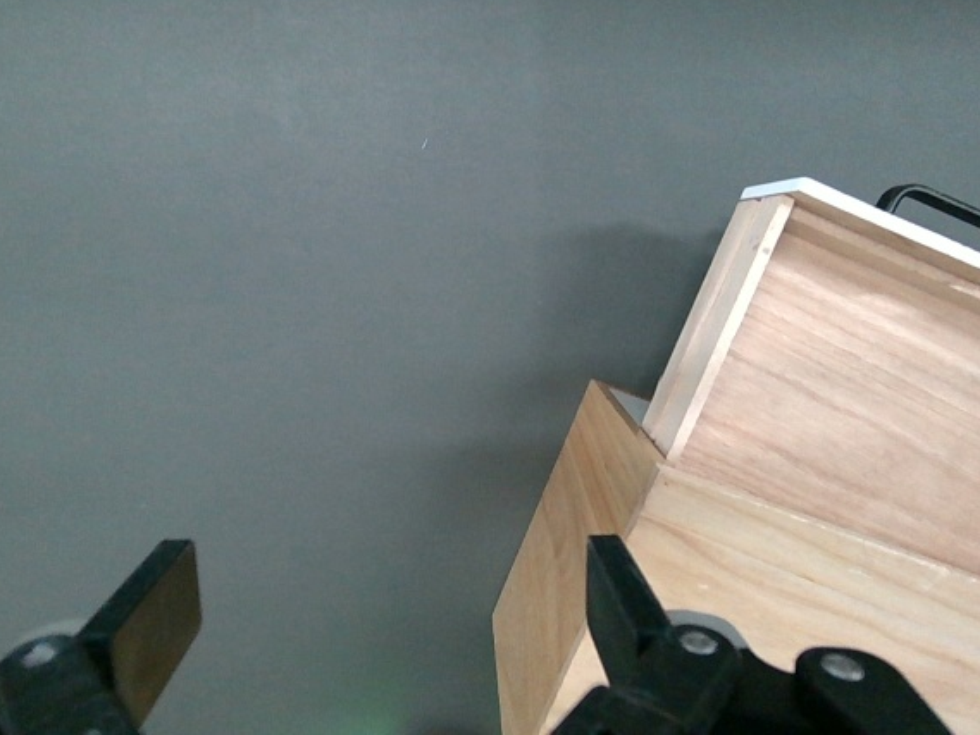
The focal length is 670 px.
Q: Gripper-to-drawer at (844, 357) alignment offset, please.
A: Right by 30.4 cm and up by 1.4 cm.
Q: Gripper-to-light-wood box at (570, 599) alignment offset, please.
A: Right by 10.3 cm and down by 15.2 cm.
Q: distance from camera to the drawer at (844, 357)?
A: 47.9 cm.
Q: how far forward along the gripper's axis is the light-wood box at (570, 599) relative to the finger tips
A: 28.6 cm.
